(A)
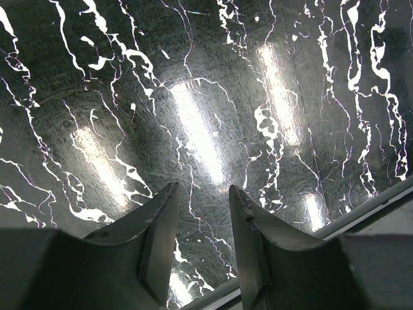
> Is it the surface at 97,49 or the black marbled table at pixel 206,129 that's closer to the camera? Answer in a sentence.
Of the surface at 97,49 and the black marbled table at pixel 206,129, the one in front from the camera's view is the surface at 97,49.
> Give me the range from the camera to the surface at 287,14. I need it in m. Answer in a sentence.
From where the picture was taken, the surface at 287,14 is about 0.264 m away.
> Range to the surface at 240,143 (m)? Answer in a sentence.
Measured from the camera, the surface at 240,143 is 0.289 m away.
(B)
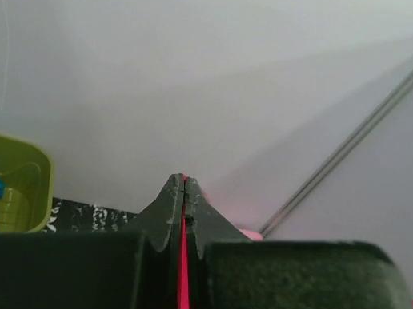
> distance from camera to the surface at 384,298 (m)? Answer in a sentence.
In camera coordinates, the surface at 384,298 has a depth of 0.033 m.
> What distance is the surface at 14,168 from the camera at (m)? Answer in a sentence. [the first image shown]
The estimated depth of the surface at 14,168 from the camera is 0.232 m.
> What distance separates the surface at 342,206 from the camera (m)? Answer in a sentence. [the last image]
The surface at 342,206 lies at roughly 1.032 m from the camera.
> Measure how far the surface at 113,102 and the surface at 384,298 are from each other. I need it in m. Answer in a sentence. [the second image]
The surface at 384,298 lies at a distance from the surface at 113,102 of about 0.735 m.
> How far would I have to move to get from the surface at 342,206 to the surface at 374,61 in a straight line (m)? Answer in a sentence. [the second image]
Measured in 3D, the distance from the surface at 342,206 to the surface at 374,61 is 0.456 m.
